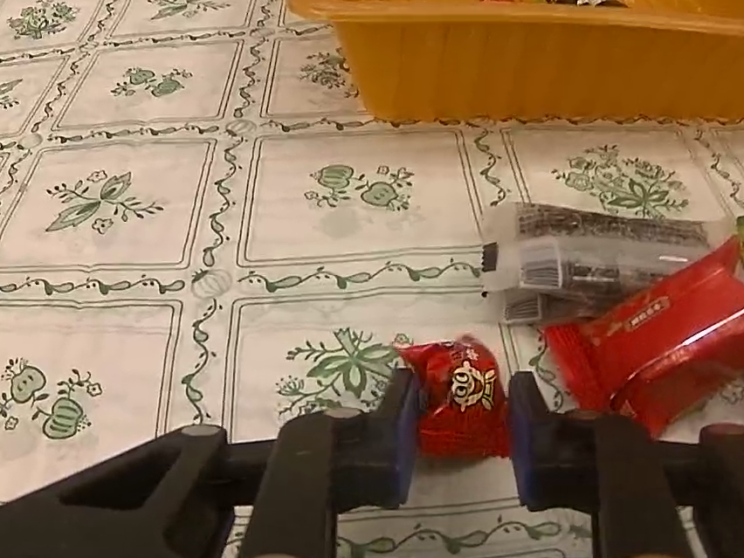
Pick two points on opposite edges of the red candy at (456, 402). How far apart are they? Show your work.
Real span ~ 2.9 cm
Opposite edges: (445, 342), (467, 456)
Span in the image = sqrt((467 - 445)**2 + (456 - 342)**2) = 116 px
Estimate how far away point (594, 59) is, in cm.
25.0
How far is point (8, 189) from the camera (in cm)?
22.1
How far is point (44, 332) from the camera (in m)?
0.177
